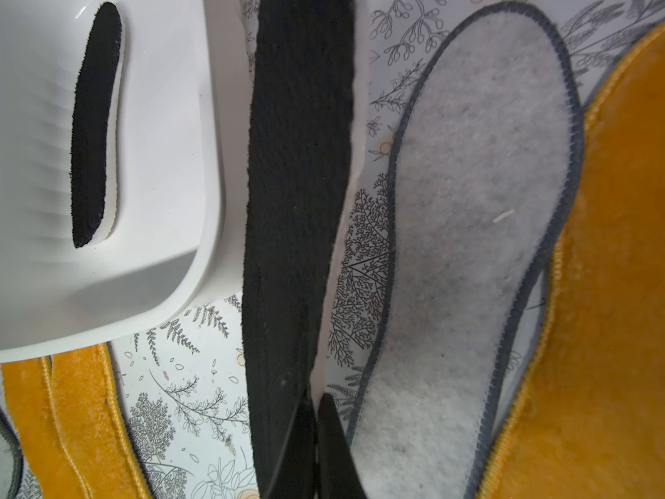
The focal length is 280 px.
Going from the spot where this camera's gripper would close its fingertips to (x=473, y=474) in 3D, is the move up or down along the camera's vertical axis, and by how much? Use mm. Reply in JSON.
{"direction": "down", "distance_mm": 42}

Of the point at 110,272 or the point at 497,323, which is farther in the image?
the point at 110,272

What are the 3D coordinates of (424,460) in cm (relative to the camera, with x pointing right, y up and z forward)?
(4.3, -9.4, 13.6)

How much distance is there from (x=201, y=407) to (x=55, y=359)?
0.175m

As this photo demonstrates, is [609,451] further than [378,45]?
No

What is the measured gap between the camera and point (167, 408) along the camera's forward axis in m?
0.203

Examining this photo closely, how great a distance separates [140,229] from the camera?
23.0cm

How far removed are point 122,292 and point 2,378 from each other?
20.5 centimetres

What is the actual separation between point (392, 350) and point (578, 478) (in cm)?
8.1

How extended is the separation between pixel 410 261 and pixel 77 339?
18.2 centimetres

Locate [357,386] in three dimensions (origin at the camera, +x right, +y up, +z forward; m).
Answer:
(0.014, -0.072, 0.159)

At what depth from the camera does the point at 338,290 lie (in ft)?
0.552

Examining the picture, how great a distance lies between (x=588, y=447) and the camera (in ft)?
0.383

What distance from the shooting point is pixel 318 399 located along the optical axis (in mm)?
80

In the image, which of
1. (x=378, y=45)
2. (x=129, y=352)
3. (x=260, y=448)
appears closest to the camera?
(x=260, y=448)

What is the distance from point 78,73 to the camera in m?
0.280

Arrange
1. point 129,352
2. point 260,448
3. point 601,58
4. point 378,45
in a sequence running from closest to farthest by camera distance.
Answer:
point 260,448 → point 601,58 → point 378,45 → point 129,352

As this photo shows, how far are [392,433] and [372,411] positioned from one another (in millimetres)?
13

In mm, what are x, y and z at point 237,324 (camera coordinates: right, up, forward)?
(-67, -49, 190)

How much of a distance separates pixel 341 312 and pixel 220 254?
0.079m

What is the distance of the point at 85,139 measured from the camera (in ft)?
0.833

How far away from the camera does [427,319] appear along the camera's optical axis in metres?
0.142

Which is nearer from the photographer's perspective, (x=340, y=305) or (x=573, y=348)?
(x=573, y=348)

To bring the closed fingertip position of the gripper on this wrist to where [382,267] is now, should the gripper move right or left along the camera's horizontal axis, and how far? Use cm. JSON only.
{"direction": "right", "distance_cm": 3.4}

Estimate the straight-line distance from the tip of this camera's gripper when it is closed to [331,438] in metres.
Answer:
0.024

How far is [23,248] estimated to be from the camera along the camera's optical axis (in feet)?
0.701

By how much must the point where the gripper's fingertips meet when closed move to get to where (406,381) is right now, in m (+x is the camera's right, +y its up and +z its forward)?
(0.043, -0.010, 0.049)
